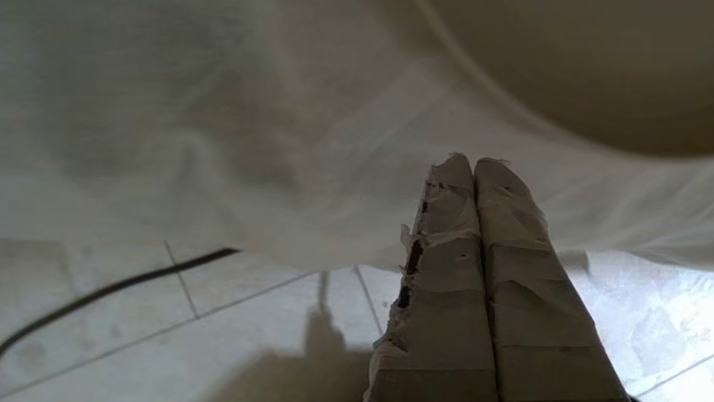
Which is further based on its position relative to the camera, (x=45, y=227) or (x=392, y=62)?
(x=45, y=227)

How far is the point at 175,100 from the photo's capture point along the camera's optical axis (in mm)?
167

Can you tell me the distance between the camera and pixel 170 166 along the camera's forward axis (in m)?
0.174

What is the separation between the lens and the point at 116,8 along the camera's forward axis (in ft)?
0.523

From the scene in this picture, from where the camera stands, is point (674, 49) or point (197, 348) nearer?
point (674, 49)

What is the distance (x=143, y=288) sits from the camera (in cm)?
61.9

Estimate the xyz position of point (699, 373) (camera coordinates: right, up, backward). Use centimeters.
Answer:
(47.3, -23.9, -69.9)

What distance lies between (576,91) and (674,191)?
0.064 meters

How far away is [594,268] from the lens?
66.8cm

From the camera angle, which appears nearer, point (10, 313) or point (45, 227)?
point (45, 227)

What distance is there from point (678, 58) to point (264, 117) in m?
0.139

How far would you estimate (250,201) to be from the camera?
186 mm

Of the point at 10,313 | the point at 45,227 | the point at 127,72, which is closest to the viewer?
the point at 127,72

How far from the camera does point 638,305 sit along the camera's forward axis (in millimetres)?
679

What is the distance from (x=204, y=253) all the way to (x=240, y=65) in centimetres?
48.9

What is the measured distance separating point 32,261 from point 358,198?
1.759 ft

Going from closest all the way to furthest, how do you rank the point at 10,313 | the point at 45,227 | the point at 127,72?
the point at 127,72, the point at 45,227, the point at 10,313

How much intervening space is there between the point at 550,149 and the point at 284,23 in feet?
0.301

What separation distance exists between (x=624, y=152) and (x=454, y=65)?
60 mm

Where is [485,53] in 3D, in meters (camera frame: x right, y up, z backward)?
(0.040, 0.045, -0.166)

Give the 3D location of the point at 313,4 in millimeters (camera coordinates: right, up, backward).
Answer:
(-12, 58, -165)

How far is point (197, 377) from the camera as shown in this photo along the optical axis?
62.9 centimetres

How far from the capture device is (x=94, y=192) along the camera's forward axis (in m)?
0.178
